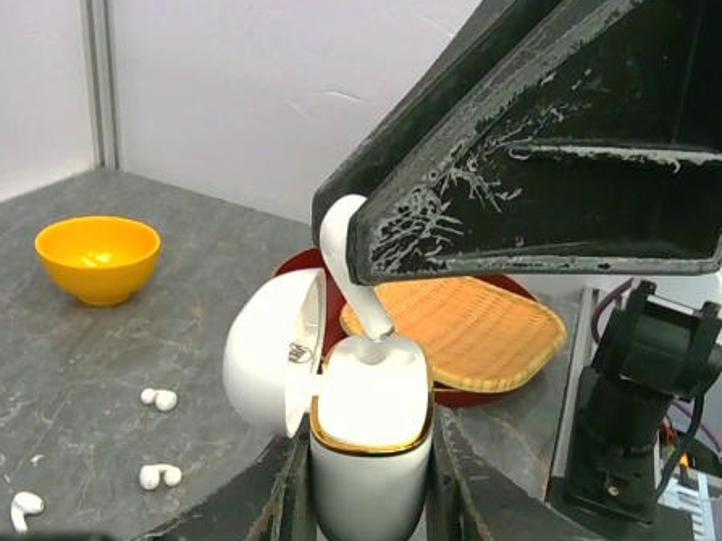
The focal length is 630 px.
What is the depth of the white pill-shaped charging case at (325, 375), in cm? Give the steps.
Actual size ≈ 5.3 cm
Endpoints: (262, 286), (421, 510)
Size in the image = √((421 − 262)² + (510 − 286)²) = 275 px
Depth = focal length × actual size / size in the image = 630 × 5.3 / 275 = 12.1 cm
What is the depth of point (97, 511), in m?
0.417
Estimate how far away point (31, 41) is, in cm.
78.2
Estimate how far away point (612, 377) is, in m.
0.516
